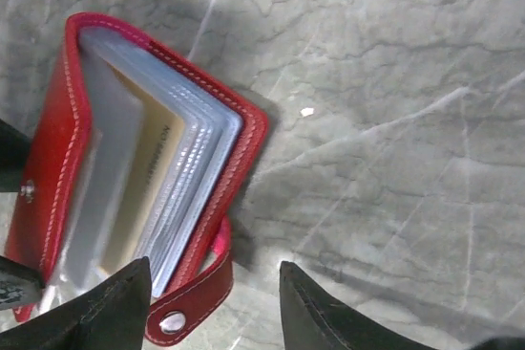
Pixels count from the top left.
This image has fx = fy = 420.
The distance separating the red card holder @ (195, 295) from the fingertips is 1cm.
